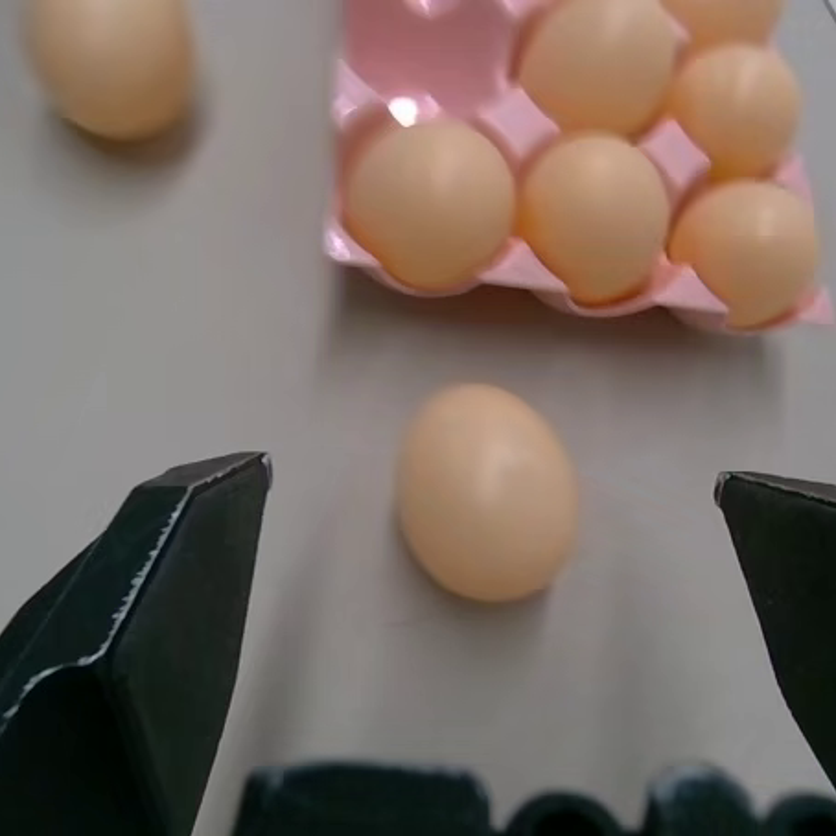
<question>What's the actual width across the egg at pixel (487, 496)?</question>
<answer>3.8 centimeters</answer>
